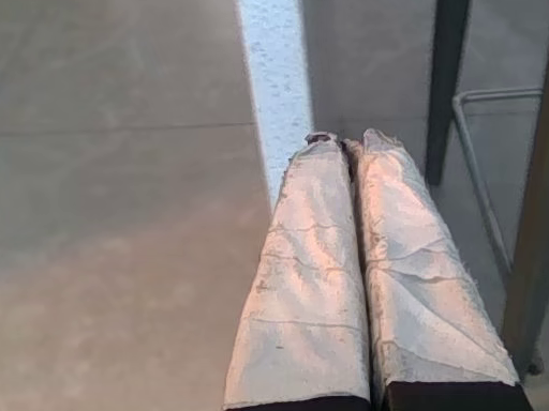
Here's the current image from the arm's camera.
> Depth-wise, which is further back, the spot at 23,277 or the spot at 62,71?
The spot at 62,71.
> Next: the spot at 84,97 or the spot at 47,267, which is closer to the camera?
The spot at 47,267 is closest.
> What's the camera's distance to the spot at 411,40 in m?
The depth is 1.44 m.
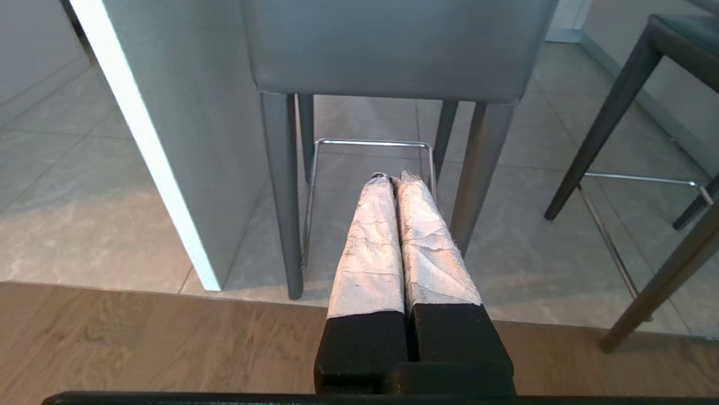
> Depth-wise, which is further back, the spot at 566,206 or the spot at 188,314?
The spot at 566,206.
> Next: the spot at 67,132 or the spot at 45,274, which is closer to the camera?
The spot at 45,274 is closest.
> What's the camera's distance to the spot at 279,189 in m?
The depth is 0.65 m.
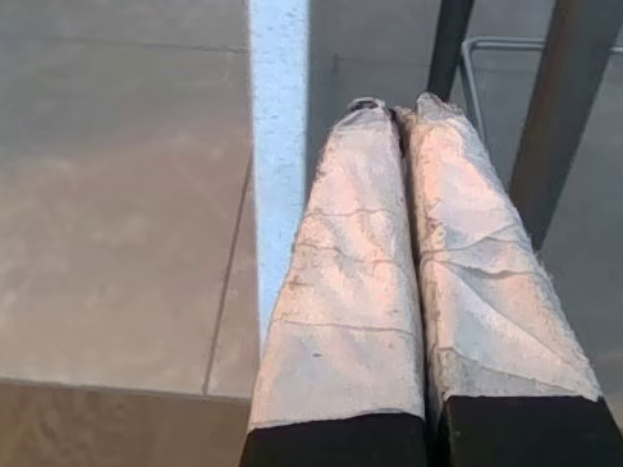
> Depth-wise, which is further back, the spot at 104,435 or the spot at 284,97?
The spot at 104,435.
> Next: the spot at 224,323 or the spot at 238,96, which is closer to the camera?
The spot at 224,323 is closest.
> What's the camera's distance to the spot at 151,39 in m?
The depth is 1.34 m.
